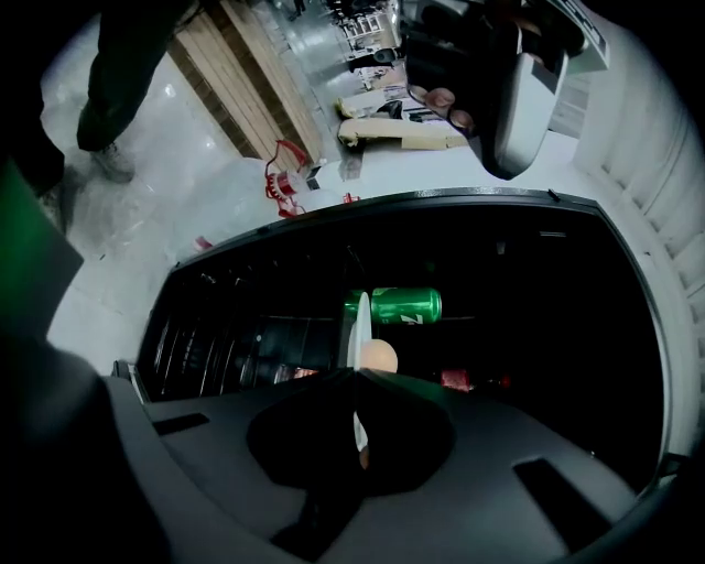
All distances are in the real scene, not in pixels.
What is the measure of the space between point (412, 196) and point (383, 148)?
184.1 cm

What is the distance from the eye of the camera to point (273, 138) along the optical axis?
2.462 ft

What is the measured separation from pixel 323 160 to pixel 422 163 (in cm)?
85.7

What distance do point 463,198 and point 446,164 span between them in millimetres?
1327

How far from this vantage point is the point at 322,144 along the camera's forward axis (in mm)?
1138

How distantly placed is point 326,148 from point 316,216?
152.0 cm

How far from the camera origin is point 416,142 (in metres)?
1.165

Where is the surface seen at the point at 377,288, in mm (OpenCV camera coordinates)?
(35, 7, 271)

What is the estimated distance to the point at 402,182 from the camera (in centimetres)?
103.1

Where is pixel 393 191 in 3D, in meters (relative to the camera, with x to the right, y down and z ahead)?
(0.254, -0.620, 1.010)

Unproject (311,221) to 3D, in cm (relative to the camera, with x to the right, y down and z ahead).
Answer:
(-5.1, -7.1, 18.1)

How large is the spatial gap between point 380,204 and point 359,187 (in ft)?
3.876

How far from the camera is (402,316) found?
246 mm

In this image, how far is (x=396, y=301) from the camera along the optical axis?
249 millimetres

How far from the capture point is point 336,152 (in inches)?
48.82

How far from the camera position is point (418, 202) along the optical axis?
151 mm

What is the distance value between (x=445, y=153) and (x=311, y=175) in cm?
117.7

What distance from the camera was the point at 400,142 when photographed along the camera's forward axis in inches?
53.72
